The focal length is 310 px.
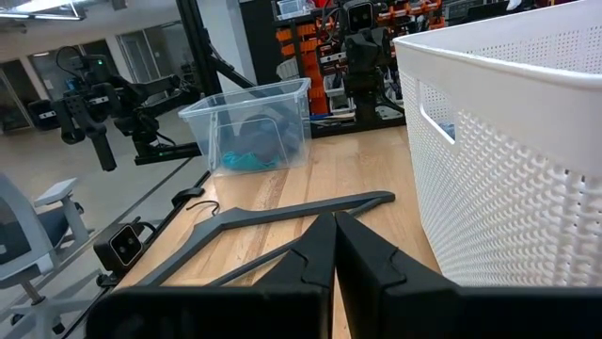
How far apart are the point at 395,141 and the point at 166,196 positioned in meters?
2.608

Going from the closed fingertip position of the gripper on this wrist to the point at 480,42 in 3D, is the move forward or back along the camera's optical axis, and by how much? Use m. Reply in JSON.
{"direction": "forward", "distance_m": 0.190}

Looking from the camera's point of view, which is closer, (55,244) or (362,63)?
(362,63)

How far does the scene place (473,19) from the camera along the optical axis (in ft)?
6.430

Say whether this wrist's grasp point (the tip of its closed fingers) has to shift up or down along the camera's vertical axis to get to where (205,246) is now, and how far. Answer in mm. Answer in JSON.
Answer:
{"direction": "down", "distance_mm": 85}

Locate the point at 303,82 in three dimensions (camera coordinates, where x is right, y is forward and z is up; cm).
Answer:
(0.2, 67.7, 19.8)

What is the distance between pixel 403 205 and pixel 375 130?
1.170 ft

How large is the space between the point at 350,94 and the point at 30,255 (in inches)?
51.89

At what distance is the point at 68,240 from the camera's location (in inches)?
51.25

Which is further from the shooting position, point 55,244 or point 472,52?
point 55,244

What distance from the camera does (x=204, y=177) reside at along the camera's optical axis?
0.666m

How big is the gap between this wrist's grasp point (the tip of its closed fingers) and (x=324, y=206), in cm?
33.7

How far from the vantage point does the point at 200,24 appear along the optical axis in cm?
69.4

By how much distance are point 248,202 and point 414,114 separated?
1.075 feet

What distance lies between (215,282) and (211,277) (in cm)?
1.9

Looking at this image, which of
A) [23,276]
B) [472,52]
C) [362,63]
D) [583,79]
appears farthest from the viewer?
[23,276]

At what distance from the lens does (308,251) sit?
7.2 cm

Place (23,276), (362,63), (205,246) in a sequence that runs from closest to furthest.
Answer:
(205,246)
(362,63)
(23,276)

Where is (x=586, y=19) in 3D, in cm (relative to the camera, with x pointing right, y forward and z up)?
(26.6, 28.3, 14.2)

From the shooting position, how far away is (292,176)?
0.583 m

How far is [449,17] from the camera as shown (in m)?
2.117

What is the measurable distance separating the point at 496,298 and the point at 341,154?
1.994 feet

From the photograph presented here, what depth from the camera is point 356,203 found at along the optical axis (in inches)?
17.28

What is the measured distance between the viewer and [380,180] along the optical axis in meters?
0.500

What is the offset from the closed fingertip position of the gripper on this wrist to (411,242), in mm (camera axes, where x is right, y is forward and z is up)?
(115, 240, -63)

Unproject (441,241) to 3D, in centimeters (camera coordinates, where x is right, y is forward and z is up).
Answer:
(12.4, 27.0, -6.2)
